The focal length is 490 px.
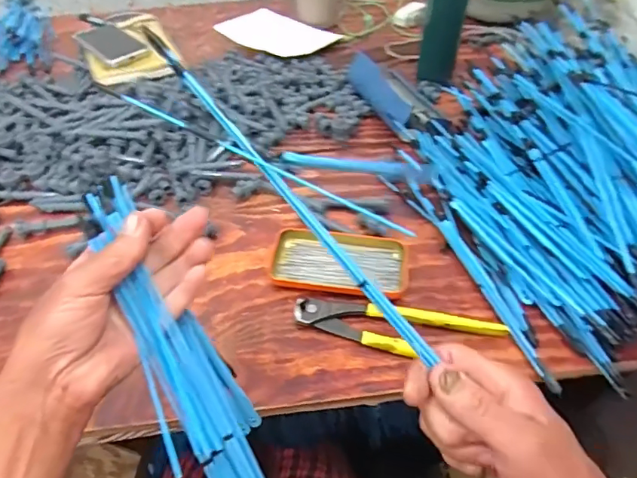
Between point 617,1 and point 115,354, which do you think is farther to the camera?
point 617,1

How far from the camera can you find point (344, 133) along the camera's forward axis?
70.6cm

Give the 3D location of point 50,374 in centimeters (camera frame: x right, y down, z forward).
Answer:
(-15.3, 7.7, 27.0)

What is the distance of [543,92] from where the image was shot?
58.0 cm

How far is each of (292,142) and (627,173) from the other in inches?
16.29

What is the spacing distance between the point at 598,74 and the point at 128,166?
588 millimetres

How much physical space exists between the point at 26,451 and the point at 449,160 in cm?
53.1

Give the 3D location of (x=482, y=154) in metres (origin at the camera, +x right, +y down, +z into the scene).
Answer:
(0.202, -0.105, 0.613)

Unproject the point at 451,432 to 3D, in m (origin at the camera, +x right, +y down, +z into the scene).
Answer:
(0.080, 0.116, 0.297)

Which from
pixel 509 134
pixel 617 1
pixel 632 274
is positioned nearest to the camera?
pixel 632 274

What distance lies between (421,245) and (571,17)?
0.352 metres

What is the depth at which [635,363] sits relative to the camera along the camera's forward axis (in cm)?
47.6

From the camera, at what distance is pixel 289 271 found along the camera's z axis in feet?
1.756

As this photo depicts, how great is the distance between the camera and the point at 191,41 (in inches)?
37.13

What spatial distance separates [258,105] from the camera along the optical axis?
0.726m

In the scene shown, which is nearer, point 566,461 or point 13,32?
point 566,461

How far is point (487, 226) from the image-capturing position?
0.554 m

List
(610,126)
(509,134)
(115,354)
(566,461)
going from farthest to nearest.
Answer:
(509,134)
(610,126)
(115,354)
(566,461)

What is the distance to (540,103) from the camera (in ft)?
1.942

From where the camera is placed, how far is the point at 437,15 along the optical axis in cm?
74.1

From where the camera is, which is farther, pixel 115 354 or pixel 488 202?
pixel 488 202

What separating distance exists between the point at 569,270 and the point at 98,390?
44.4 cm

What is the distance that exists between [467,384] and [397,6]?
2.846 feet
